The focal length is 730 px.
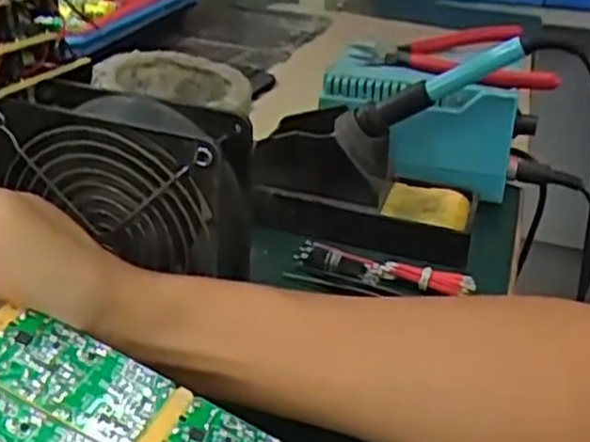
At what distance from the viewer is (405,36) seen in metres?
1.049

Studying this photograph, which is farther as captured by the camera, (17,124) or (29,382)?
(17,124)

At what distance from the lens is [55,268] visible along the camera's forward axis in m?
0.268

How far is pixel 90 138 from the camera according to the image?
0.324 meters

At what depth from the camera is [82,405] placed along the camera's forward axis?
0.245m

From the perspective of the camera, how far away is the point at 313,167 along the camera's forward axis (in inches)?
18.51

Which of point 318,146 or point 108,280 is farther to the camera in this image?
point 318,146

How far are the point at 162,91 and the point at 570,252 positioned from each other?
4.473 feet

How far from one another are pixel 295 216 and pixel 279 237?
0.059 feet

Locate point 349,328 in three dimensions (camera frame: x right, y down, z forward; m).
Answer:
(0.022, 0.044, 0.295)

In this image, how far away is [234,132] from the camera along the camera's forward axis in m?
0.343

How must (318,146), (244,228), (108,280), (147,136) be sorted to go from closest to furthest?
(108,280)
(147,136)
(244,228)
(318,146)

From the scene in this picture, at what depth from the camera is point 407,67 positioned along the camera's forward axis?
0.533 m

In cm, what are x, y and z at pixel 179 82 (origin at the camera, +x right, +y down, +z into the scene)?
(-8.2, -9.9, 51.9)

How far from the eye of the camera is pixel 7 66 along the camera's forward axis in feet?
1.305

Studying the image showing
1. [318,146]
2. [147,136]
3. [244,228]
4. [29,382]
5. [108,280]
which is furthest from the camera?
[318,146]

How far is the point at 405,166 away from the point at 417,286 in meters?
0.126

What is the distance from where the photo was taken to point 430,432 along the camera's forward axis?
29.8 cm

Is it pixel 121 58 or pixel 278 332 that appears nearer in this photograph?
pixel 278 332

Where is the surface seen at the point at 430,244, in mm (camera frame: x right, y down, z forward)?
(87, 15, 464)

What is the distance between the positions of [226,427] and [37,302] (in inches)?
3.26

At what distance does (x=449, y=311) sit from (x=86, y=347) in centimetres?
15.2

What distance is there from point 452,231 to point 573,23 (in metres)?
0.974
